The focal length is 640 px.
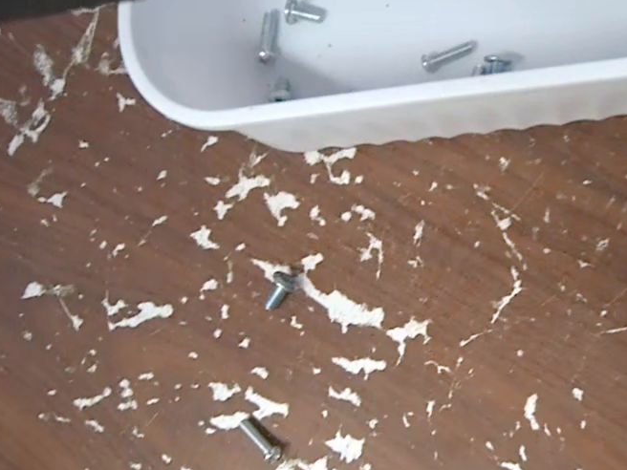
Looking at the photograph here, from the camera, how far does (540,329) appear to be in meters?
0.238

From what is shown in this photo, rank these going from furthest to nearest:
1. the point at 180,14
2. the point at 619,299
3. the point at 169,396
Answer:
the point at 169,396 → the point at 180,14 → the point at 619,299

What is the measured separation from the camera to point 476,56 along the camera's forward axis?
0.888 feet

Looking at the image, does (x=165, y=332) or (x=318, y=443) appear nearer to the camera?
(x=318, y=443)

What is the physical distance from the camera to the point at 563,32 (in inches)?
9.97

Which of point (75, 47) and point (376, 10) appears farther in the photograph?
point (75, 47)

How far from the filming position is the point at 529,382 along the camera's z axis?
0.776 ft

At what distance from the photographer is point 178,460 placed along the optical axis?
306mm

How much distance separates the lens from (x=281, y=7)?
322mm

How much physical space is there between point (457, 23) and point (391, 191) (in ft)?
0.244

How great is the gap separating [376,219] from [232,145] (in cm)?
8.2

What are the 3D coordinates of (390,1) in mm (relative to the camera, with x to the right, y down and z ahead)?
(37, -98, 295)

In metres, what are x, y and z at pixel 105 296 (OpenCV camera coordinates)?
(-0.093, 0.028, 0.343)

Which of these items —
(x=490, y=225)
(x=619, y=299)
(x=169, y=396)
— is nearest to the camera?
(x=619, y=299)

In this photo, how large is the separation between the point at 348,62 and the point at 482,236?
9.9 cm

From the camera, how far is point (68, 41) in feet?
1.262

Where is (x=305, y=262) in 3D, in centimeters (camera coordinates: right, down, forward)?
(-0.1, 1.1, 29.4)

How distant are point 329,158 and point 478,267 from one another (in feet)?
0.278

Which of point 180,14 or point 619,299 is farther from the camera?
point 180,14

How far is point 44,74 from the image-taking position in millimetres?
388

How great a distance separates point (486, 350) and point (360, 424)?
0.060 metres

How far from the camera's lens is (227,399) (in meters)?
0.300

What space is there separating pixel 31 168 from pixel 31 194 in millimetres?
13
